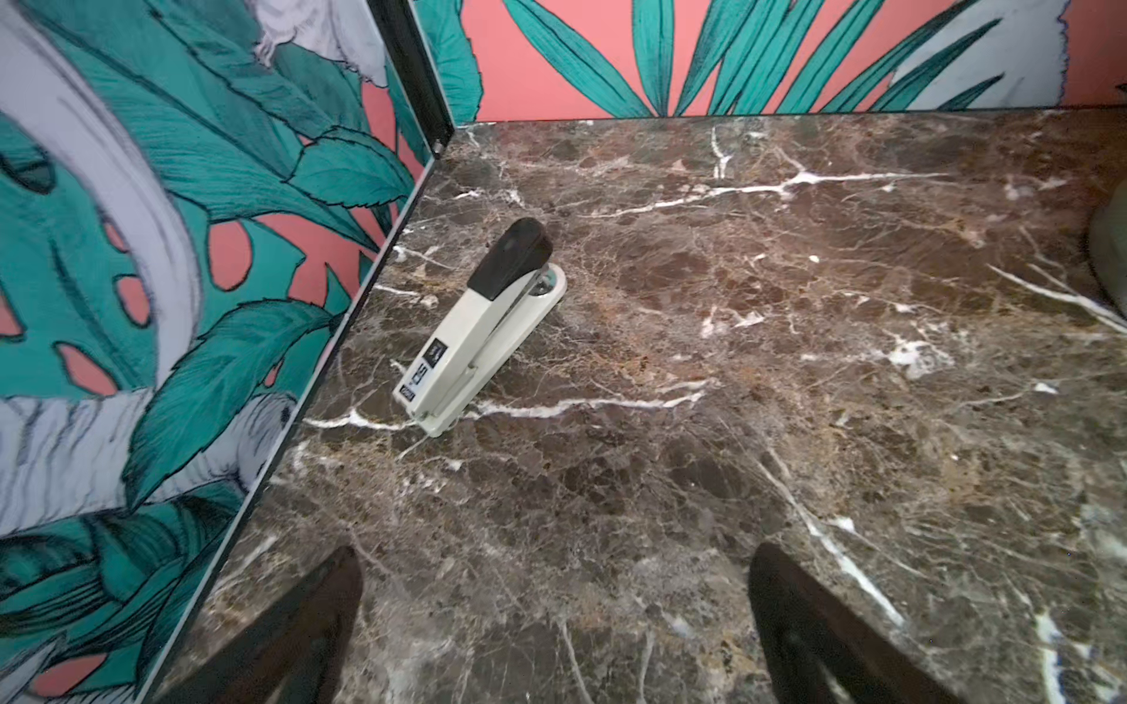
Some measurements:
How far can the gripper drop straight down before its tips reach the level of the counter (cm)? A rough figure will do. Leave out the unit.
14
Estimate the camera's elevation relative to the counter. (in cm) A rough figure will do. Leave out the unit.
24
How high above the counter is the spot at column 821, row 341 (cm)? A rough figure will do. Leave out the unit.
0
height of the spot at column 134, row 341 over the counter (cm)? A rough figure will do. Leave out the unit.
9
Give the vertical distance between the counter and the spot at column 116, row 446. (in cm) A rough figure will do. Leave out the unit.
6
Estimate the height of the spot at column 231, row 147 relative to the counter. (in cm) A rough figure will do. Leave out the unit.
11
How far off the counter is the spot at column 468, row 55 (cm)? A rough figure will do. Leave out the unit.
5
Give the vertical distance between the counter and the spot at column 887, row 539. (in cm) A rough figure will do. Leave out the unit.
0
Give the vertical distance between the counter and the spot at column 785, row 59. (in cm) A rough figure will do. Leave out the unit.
3
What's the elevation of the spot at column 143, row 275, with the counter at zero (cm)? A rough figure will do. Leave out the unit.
10
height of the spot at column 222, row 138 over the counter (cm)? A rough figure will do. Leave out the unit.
12
